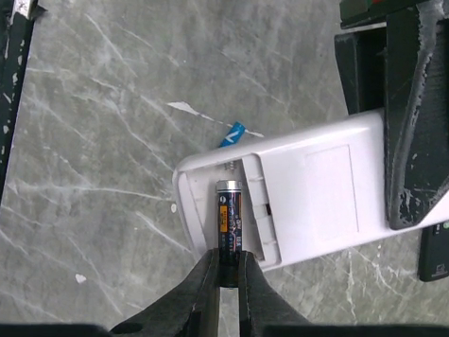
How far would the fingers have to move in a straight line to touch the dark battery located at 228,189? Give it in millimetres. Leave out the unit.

28

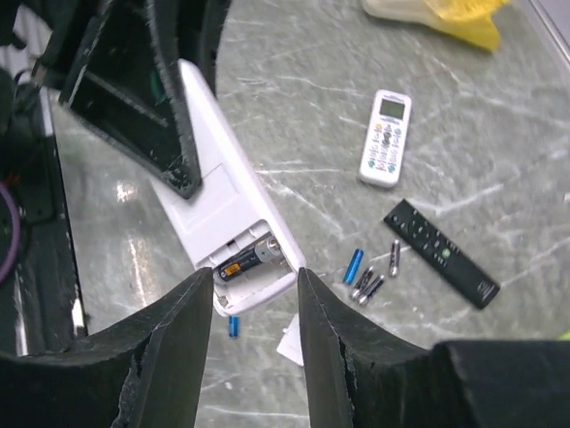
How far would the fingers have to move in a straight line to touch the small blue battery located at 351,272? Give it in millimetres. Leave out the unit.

309

